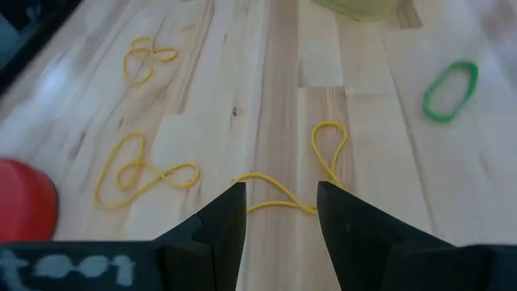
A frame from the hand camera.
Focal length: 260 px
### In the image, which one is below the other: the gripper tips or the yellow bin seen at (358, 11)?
The gripper tips

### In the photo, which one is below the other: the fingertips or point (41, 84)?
The fingertips

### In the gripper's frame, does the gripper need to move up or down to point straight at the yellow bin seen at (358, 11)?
Up

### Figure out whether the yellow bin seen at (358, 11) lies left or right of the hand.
right

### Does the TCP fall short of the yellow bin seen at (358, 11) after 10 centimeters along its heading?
Yep

